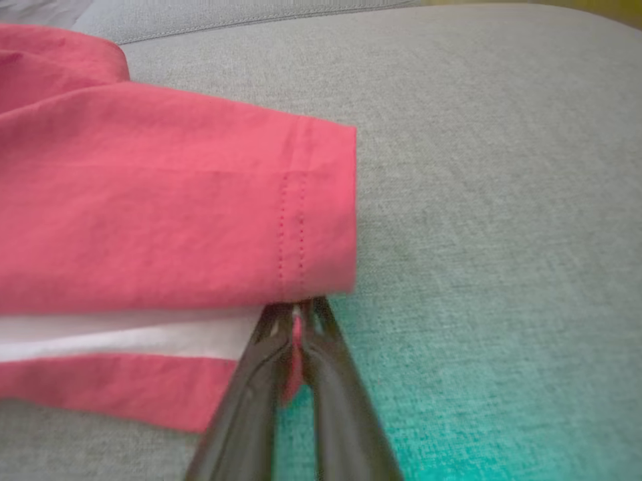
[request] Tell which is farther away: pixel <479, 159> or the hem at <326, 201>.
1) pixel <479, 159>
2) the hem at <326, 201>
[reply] 1
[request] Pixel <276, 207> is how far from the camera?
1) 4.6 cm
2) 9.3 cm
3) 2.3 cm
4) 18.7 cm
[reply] 2
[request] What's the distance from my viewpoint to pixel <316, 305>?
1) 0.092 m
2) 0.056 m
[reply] 1
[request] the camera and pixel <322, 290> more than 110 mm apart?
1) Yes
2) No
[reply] 2
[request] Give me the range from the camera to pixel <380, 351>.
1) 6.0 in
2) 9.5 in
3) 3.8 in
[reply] 3
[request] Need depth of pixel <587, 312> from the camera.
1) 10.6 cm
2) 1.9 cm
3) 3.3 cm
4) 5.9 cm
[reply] 1
